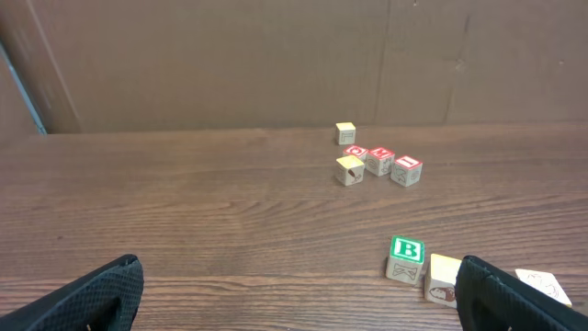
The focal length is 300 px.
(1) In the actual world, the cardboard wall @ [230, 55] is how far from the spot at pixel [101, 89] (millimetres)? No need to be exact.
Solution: 282 millimetres
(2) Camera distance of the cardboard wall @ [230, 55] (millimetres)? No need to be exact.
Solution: 559 millimetres
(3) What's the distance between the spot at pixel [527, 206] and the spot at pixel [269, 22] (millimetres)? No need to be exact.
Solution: 481 millimetres
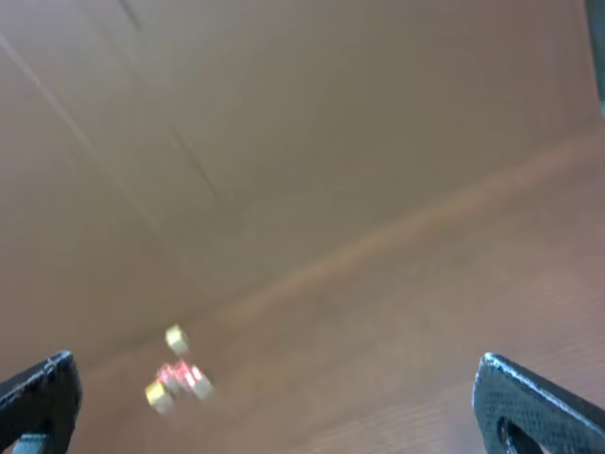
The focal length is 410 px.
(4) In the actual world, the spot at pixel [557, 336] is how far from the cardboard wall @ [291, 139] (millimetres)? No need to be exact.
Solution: 470 millimetres
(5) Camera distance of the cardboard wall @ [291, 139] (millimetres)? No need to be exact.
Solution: 706 millimetres
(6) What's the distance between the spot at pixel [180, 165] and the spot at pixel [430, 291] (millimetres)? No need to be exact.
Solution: 462 millimetres
